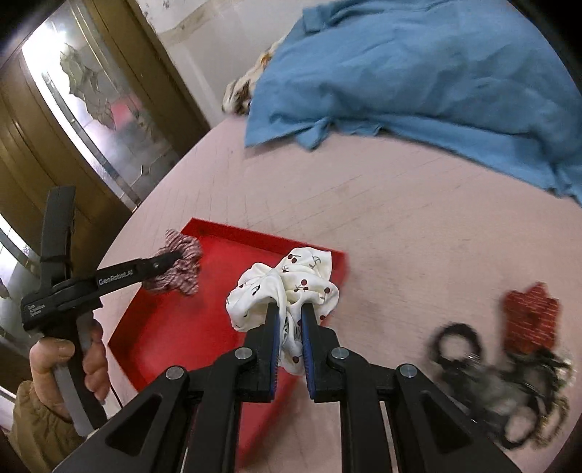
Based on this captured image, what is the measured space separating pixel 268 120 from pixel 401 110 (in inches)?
11.72

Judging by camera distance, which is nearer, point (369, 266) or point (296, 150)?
point (369, 266)

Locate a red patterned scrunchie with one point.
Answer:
(530, 316)

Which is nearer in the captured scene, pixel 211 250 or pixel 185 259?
pixel 185 259

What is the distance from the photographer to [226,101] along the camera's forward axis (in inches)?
25.16

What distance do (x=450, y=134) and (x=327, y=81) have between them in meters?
0.253

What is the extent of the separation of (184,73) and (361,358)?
48.94 inches

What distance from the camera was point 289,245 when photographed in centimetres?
23.2

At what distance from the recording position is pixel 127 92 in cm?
58.3

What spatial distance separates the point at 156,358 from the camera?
220 mm

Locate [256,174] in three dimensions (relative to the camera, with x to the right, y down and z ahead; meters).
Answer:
(-0.057, -0.141, 0.393)

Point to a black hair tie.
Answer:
(455, 342)

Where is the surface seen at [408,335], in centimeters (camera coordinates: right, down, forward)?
(10.8, 7.6, 16.9)

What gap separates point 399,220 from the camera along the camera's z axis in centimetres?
24.2

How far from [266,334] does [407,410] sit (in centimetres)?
6.5

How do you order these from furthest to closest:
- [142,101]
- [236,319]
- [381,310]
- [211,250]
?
1. [142,101]
2. [211,250]
3. [381,310]
4. [236,319]

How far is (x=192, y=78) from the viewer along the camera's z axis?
787mm

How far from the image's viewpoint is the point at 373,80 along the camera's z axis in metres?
0.294

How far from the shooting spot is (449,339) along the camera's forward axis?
150 millimetres
